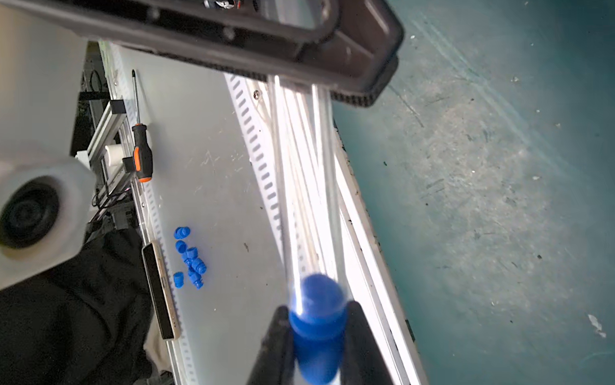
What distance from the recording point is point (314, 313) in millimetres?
84

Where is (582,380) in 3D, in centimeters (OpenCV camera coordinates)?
(15.5, 9.6, 21.2)

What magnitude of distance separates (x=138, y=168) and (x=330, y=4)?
0.647 m

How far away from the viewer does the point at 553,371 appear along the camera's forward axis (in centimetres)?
22.2

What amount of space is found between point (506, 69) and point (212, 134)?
1.182 feet

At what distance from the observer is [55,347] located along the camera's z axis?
87.4cm

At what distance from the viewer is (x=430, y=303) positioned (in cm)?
27.1

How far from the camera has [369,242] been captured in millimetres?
302

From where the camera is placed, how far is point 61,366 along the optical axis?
89.0 centimetres

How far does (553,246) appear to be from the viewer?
20.4cm

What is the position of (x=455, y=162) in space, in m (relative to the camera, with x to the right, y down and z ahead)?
(0.101, -0.021, 0.233)

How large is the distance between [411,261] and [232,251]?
266 mm

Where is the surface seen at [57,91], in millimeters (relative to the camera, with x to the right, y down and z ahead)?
(-69, -26, 92)

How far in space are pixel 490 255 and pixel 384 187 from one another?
0.278 ft

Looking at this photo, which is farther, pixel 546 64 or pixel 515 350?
pixel 515 350

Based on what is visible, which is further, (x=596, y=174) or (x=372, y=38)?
(x=596, y=174)

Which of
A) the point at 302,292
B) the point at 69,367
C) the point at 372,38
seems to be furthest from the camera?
the point at 69,367

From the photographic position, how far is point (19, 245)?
0.087 metres

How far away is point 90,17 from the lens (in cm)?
6.3

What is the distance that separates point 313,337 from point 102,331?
1033 millimetres

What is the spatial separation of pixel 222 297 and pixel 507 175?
412 millimetres

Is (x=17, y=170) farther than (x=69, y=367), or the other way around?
(x=69, y=367)

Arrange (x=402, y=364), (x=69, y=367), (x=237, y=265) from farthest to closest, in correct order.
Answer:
(x=69, y=367) → (x=237, y=265) → (x=402, y=364)
